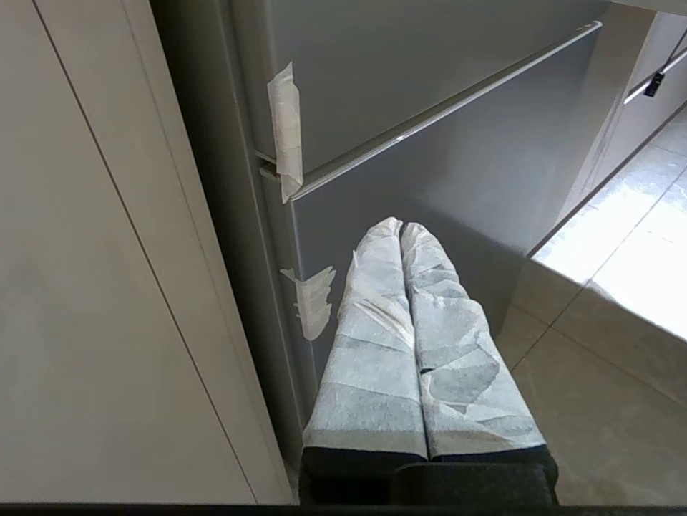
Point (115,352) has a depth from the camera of 18.8 inches.
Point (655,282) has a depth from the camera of 51.0 inches.
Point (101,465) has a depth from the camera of 21.5 inches.
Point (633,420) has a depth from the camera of 39.9 inches.
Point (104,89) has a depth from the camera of 13.7 inches.
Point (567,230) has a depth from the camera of 56.1 inches.
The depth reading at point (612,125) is 47.8 inches.
